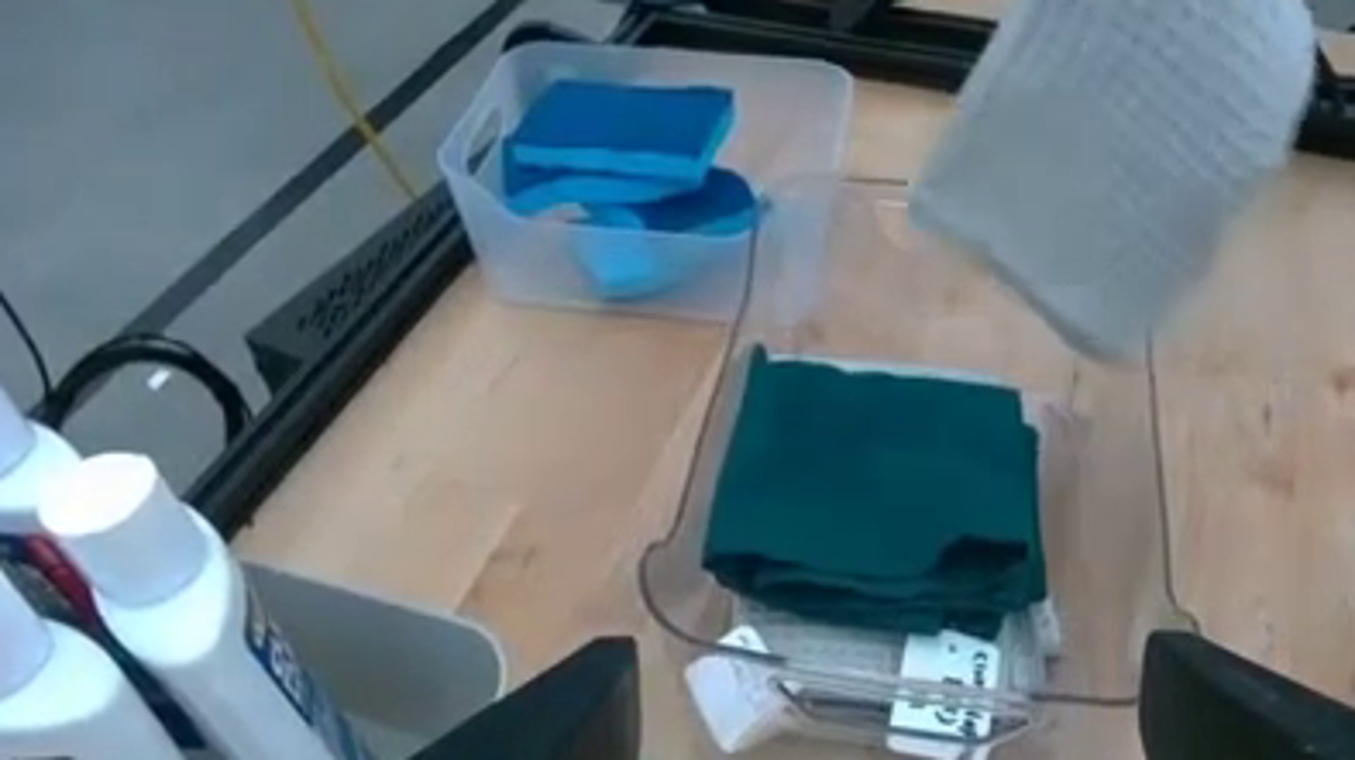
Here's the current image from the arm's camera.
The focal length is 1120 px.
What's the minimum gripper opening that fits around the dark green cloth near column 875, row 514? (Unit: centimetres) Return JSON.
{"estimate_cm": 11.9}
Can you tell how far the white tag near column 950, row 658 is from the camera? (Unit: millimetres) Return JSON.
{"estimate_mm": 409}
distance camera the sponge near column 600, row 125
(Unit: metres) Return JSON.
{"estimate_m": 0.582}
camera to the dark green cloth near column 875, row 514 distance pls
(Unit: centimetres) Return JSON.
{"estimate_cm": 41.7}
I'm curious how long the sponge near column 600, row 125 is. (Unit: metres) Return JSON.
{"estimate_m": 0.113}
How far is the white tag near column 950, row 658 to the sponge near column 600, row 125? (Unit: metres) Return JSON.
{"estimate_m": 0.342}
